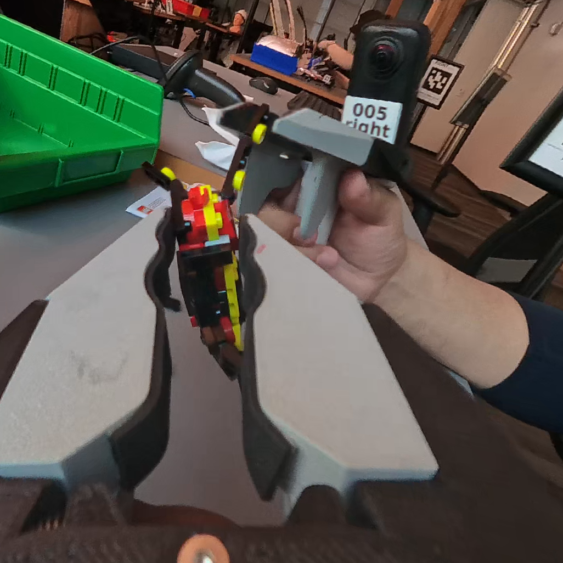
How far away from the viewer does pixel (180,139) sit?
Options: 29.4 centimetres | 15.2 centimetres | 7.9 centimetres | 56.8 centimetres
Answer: 56.8 centimetres
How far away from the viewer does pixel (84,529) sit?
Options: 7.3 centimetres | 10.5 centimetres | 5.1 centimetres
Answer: 5.1 centimetres
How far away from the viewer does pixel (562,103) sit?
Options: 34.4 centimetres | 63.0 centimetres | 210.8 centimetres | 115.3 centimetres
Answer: 63.0 centimetres
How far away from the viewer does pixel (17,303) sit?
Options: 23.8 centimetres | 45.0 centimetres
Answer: 23.8 centimetres
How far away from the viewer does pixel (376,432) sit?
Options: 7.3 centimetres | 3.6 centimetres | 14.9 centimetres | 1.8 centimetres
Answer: 7.3 centimetres
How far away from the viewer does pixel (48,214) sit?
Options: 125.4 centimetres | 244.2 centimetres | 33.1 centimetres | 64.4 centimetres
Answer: 33.1 centimetres
